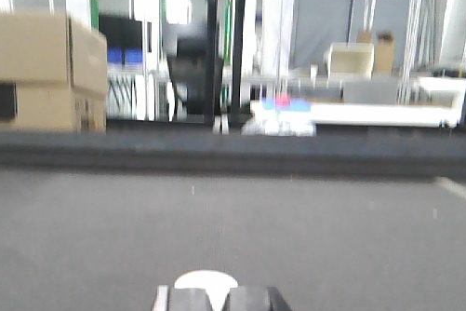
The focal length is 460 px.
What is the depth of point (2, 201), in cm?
75.0
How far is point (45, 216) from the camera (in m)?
0.69
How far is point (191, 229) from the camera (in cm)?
64.8
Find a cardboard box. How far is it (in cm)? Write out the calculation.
Location: (18, 71)
Edges: (10, 127), (14, 14)
Size in pixels = √((14 − 10)² + (127 − 14)²) = 113 px
Actual size ≈ 21.8 cm
Distance from the camera = focal length × actual size / size in pixels = 460 × 21.8 / 113 = 88.7 cm
